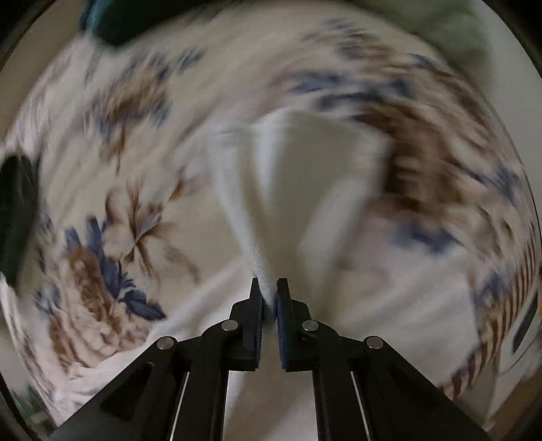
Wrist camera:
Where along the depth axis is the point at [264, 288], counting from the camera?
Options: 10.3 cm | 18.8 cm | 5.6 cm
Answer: 10.3 cm
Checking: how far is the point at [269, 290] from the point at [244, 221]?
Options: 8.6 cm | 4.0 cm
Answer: 4.0 cm
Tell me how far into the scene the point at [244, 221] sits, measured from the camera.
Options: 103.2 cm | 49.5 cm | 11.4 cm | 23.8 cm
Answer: 11.4 cm
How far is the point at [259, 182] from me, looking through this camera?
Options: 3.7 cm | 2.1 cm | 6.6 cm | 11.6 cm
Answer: 11.6 cm
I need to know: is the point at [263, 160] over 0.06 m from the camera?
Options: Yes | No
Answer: Yes
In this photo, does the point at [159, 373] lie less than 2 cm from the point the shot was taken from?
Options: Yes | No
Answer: No
